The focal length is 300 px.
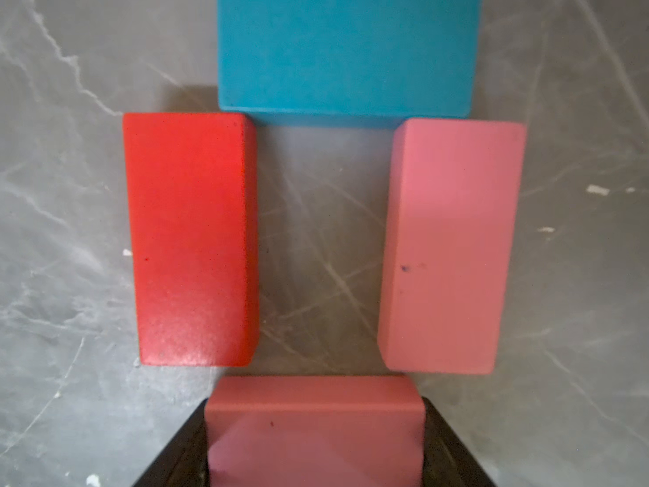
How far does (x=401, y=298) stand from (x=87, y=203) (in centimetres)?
9.2

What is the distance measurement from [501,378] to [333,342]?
0.176 feet

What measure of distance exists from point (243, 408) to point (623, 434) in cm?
12.1

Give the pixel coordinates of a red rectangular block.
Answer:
(193,240)

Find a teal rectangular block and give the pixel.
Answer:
(348, 47)

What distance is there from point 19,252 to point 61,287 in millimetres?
15

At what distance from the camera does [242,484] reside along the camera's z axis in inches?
3.16

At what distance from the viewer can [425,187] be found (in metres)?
0.072

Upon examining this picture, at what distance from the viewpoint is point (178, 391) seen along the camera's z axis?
0.093 metres

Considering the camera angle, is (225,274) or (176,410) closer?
(225,274)

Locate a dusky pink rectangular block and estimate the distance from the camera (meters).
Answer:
[313,455], 0.080 meters

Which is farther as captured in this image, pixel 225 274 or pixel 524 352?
pixel 524 352

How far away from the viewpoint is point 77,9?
0.251 feet

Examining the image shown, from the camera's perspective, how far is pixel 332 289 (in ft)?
0.294

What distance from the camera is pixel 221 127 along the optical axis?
0.220ft

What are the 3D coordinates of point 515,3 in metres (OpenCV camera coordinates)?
(0.049, -0.058, 0.080)

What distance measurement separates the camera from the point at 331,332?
0.301ft

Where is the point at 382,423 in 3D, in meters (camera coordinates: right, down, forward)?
(0.015, 0.044, 0.079)

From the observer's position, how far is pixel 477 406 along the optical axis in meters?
0.097

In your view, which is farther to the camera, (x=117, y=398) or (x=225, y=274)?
(x=117, y=398)

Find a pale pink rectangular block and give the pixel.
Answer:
[450,249]
